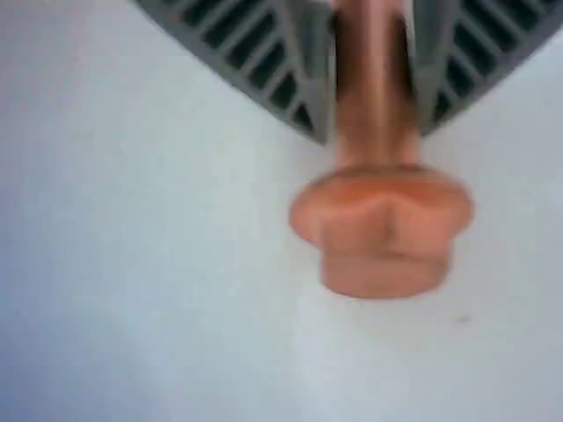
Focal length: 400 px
I need to know: is the spot at (x=296, y=374) over 30 cm from the camera? Return JSON. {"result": false}
How much distance separates the camera from the spot at (x=256, y=71) in centimetres? Return JSON. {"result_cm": 8.8}
how far away is the spot at (x=234, y=37) from the camera in this shot
(in centimetres) Return JSON. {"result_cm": 8.2}
Let me know whether the spot at (x=115, y=403) is farther from the camera than 40 cm. Return JSON. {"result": false}
depth of the spot at (x=215, y=116)
(in centimetres) Return JSON. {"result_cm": 13.9}
Work out how far the spot at (x=258, y=61) is from the camera's viewpoint. (in centimetres) Return JSON. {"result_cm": 8.6}
camera to the spot at (x=254, y=27) distance pls
(in centimetres) Return JSON. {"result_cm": 8.1}
Any idea how far the spot at (x=256, y=71) is from the spot at (x=254, y=27) in centimetres? Return JSON. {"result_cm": 0.9}
